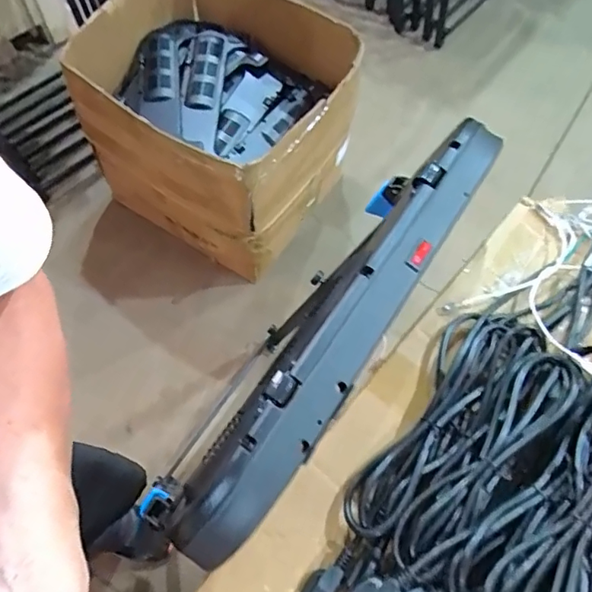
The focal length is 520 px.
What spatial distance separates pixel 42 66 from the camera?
1.913 m

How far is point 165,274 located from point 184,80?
567 millimetres

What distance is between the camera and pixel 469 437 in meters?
0.450

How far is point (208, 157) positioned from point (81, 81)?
37.3 centimetres

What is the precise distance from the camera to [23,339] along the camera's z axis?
1.257ft

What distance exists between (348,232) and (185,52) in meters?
0.704

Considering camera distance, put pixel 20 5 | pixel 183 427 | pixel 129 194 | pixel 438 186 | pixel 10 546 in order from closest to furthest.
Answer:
1. pixel 10 546
2. pixel 438 186
3. pixel 183 427
4. pixel 129 194
5. pixel 20 5

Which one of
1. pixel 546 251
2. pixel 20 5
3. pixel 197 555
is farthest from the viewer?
pixel 20 5

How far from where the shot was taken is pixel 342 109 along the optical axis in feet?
4.254

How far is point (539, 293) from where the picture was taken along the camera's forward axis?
0.528 m

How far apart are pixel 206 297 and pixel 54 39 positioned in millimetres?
1208

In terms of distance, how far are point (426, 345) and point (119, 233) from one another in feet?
4.356

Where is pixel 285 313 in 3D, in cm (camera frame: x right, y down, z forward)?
(-3.1, 5.2, 157.2)

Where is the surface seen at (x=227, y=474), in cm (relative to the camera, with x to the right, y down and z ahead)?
(-4.9, 12.6, 36.6)

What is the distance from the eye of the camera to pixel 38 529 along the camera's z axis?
0.345 metres

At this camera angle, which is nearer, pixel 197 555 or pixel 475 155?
pixel 197 555

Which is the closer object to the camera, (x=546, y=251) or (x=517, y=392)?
(x=517, y=392)

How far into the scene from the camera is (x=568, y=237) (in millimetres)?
553

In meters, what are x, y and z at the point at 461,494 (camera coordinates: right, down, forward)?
(0.129, 0.155, 0.404)

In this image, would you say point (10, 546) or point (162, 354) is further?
point (162, 354)

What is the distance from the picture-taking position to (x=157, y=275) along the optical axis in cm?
160.7

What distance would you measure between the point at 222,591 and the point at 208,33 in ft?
4.721

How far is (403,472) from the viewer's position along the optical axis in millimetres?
446
